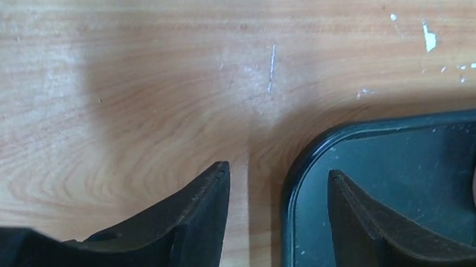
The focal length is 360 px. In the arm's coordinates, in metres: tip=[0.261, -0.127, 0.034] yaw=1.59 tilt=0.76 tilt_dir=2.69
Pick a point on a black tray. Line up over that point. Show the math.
Black tray: at (411, 171)
Where the gripper would land: (257, 156)
Gap right in the picture ≈ 0.097 m
Gap up in the picture ≈ -0.018 m
Picture right, in the arm's axes = (cos(yaw), sin(yaw)) = (cos(1.59), sin(1.59)) = (-0.019, 1.000)
Picture up, in the arm's axes = (-sin(yaw), cos(yaw)) = (-1.000, -0.019)
Move = gap right × picture right + gap up × picture up = 0.097 × (-0.019, 1.000) + (-0.018) × (-1.000, -0.019) = (0.016, 0.097) m
New position = tip + move = (0.261, -0.127) + (0.016, 0.097) = (0.277, -0.030) m
Distance to move = √(0.016² + 0.097²) = 0.098 m
Lined up before moving (within 0.02 m)? 0.098 ≥ 0.02, so no
